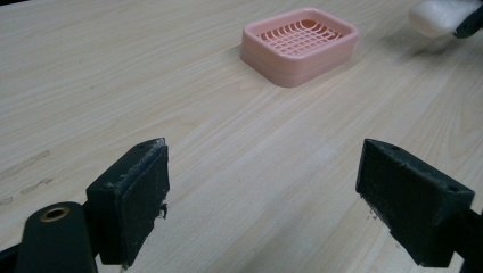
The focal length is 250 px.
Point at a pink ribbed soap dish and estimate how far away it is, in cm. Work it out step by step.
Position in the image: (297, 43)
Opposite edges: (246, 63), (357, 29)
Size in the image = √((357 − 246)² + (63 − 29)²) = 116 px
Actual size ≈ 13.3 cm
Depth = focal length × actual size ÷ size in the image = 250 × 13.3 ÷ 116 = 28.7 cm
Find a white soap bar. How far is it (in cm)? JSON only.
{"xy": [436, 15], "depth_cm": 26.2}
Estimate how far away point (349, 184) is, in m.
0.185
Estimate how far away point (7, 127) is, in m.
0.202
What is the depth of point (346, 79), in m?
0.273
